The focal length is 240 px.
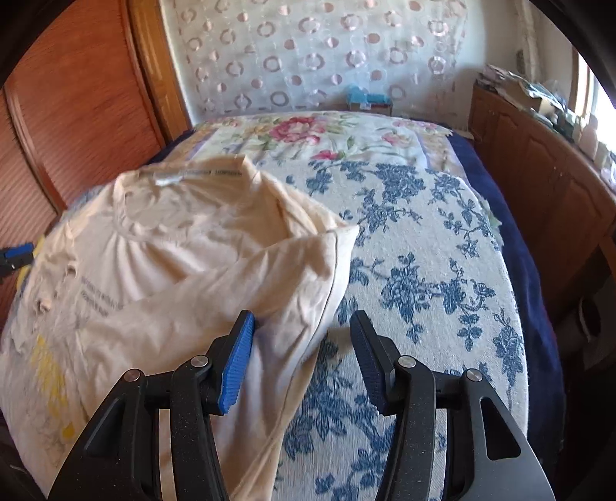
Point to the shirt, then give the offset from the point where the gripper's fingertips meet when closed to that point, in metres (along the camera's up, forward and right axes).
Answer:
(193, 270), offset (0.026, 0.023, -0.076)

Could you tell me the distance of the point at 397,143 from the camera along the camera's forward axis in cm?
82.4

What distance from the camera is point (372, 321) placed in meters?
0.128

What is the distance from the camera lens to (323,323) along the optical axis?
114mm

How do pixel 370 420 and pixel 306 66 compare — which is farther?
pixel 306 66

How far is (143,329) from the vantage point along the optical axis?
0.131m

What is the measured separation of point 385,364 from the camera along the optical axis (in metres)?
0.075

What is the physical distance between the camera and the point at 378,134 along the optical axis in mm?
886

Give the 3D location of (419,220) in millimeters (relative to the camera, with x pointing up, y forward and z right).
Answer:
(28, 172, 94)

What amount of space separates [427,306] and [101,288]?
10.44 inches

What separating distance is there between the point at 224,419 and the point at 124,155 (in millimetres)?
1220

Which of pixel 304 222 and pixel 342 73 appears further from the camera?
pixel 342 73

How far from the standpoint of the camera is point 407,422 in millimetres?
48

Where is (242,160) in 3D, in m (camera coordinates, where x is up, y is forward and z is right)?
(0.092, 0.213, -0.058)

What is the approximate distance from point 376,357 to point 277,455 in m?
0.071

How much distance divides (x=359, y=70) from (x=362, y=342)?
192.4 centimetres

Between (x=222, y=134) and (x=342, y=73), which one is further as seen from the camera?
(x=342, y=73)

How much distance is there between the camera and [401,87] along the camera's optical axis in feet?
4.397
